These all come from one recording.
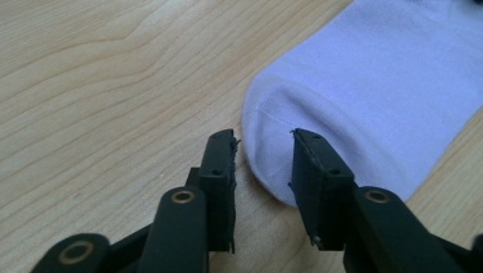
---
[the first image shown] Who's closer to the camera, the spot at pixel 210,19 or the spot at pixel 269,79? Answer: the spot at pixel 269,79
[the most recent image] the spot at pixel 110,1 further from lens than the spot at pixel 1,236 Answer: yes
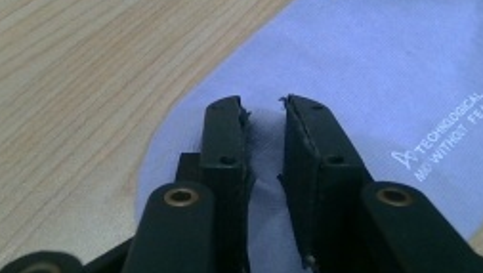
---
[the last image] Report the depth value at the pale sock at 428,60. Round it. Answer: around 12 cm
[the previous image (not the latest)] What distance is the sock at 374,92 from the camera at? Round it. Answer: around 13 cm
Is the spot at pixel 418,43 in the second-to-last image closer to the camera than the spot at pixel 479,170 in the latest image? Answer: no
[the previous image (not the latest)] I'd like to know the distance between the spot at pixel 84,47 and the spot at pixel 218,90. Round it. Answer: around 7 cm
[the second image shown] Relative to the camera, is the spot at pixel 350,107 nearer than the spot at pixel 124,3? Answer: yes
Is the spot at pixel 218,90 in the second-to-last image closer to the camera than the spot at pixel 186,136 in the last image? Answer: no
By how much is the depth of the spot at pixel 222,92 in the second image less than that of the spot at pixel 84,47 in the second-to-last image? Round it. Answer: 2 cm
